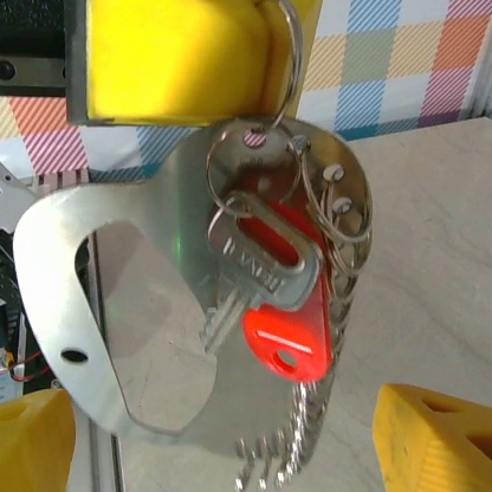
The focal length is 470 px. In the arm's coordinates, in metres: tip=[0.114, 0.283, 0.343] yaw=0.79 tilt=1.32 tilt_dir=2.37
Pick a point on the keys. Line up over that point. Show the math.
Keys: at (257, 258)
Where the gripper would land: below the picture
Gap right in the picture ~ 0.007 m
Gap up in the picture ~ 0.018 m
Picture right, in the arm's axes = (cos(yaw), sin(yaw)) = (cos(0.79), sin(0.79)) = (0.704, 0.710)
Picture up, in the arm's axes = (-sin(yaw), cos(yaw)) = (-0.710, 0.704)
Move = gap right * picture right + gap up * picture up = 0.007 * (0.704, 0.710) + 0.018 * (-0.710, 0.704) = (-0.008, 0.018) m
Target = tip + move = (0.114, 0.283) + (-0.008, 0.018) = (0.106, 0.301) m
Distance to move = sqrt((-0.008)**2 + 0.018**2) = 0.01970 m
Lined up before the move (within 0.02 m)? 0.01970 < 0.02, so yes
